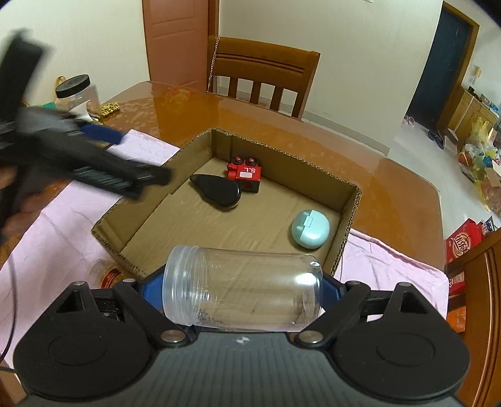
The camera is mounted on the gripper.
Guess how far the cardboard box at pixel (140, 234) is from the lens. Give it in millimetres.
Looks like 297 millimetres.
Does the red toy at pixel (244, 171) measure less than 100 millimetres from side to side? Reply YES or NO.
YES
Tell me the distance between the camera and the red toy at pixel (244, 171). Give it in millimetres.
Approximately 340 millimetres.
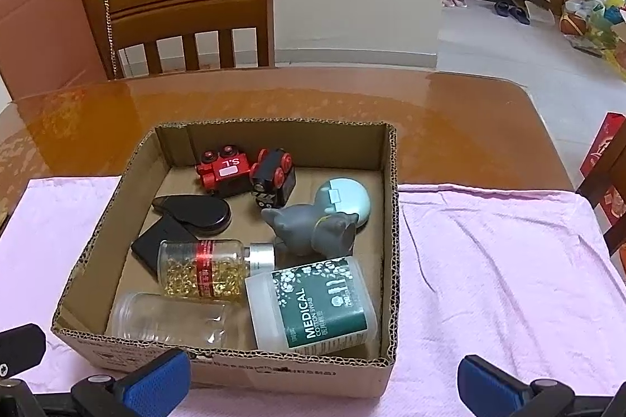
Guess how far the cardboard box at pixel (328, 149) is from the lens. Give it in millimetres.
Looks like 415 millimetres.
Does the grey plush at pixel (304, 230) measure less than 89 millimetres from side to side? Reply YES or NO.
YES
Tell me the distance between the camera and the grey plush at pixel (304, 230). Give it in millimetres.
Approximately 331 millimetres.
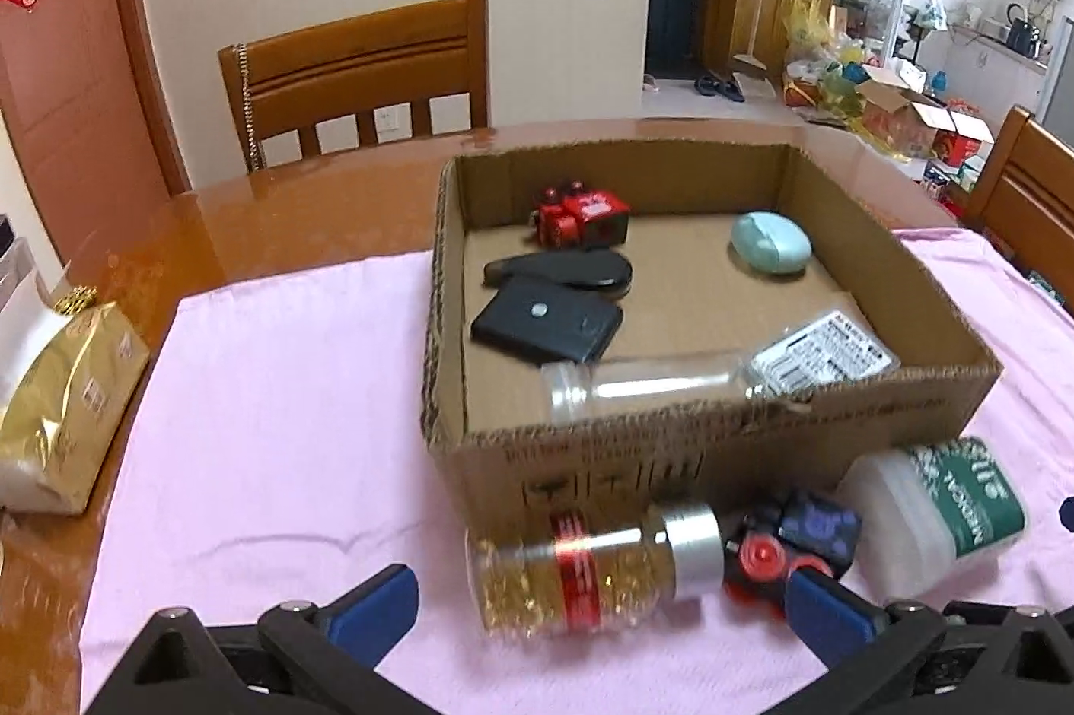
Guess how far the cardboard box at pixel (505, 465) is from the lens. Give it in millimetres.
Looks like 188 millimetres.
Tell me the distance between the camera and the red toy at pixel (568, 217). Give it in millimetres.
Approximately 339 millimetres.
